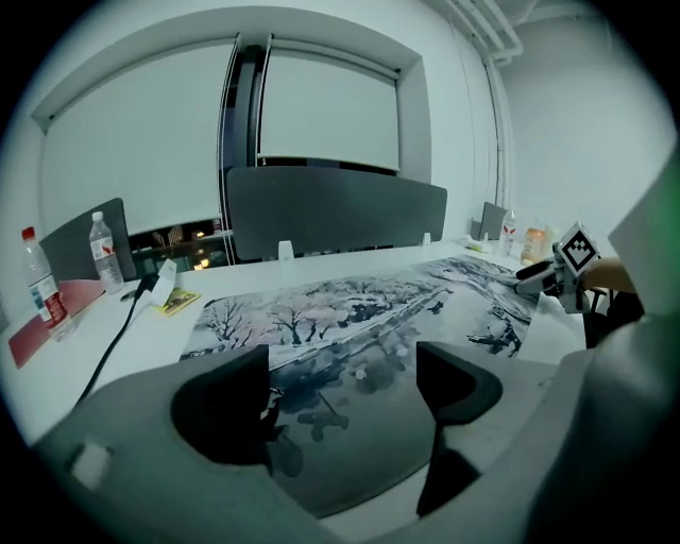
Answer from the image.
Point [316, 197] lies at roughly 398 millimeters from the camera.
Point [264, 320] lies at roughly 201 millimeters from the camera.
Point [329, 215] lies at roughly 430 millimeters from the camera.
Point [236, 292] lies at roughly 263 millimeters from the camera.
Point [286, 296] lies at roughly 258 millimeters from the camera.
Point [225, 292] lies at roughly 261 millimeters from the camera.
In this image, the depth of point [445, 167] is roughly 625 millimeters.
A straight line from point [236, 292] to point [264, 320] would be 111 millimeters long.
